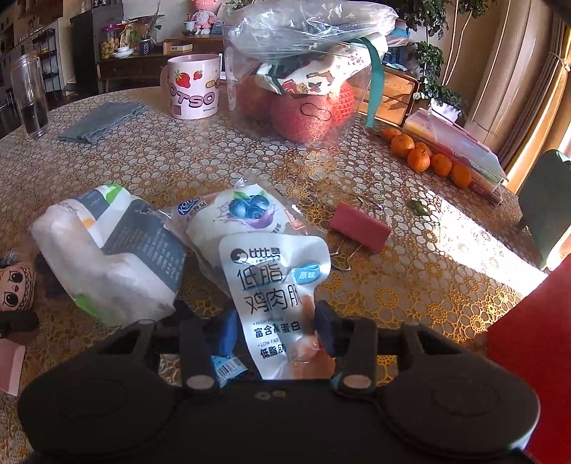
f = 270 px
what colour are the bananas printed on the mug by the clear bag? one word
strawberries

Does the red binder clip @ <360, 226> lie beyond 3.8 inches of the camera? Return a boolean.
true

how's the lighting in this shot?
daylight, with a bright sunny patch on the right

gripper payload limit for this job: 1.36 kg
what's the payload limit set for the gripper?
1.36 kg

Which would the camera see as farther away: the point @ <275, 285> or the blueberry snack bag @ <243, 217>? Answer in a sentence.
Between the point @ <275, 285> and the blueberry snack bag @ <243, 217>, the one lying at greater depth is the blueberry snack bag.

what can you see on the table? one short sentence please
there's a mug, a clear bag of red round things, some small orange fruits, a few packets, a folded cloth and a red binder clip.

